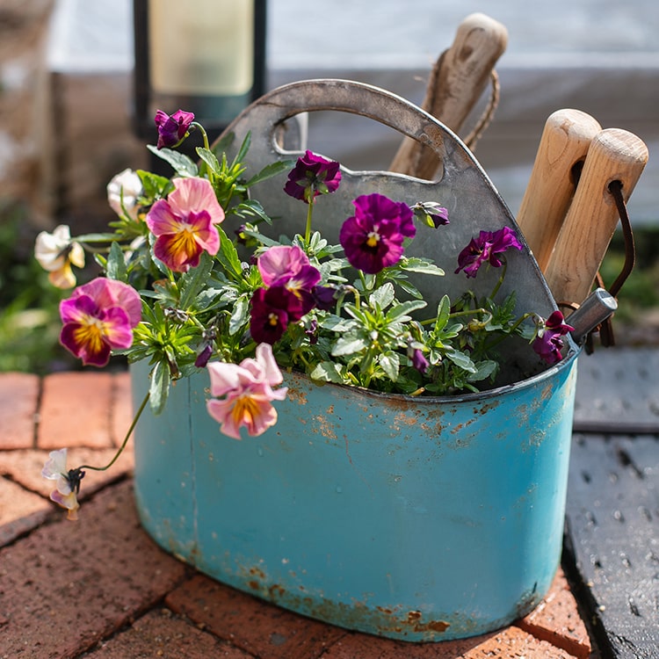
Question: Are the camera and the magenta pansy flower @ (x=185, y=224) separated by more than 200 cm? (Y/N)
Answer: N

Question: Are the camera and the surface at (x=85, y=556) separated by more than 50 cm? (Y/N)
Answer: Y

Question: Are the camera and the metal carry handle @ (x=344, y=102) separated by more than 120 cm? (Y/N)
Answer: N

